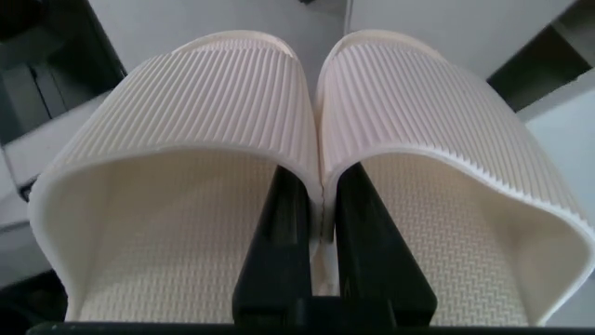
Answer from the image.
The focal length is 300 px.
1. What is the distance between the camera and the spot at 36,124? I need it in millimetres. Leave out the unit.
366
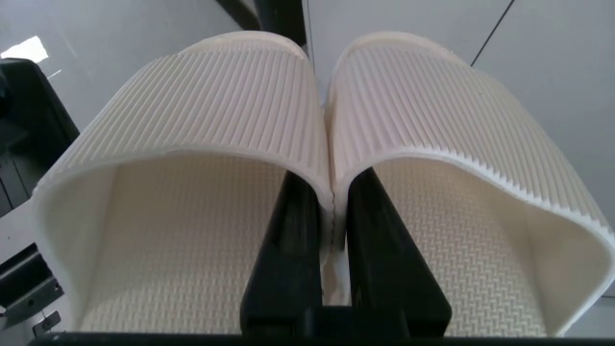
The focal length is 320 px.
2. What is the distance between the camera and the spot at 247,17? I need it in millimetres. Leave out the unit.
732
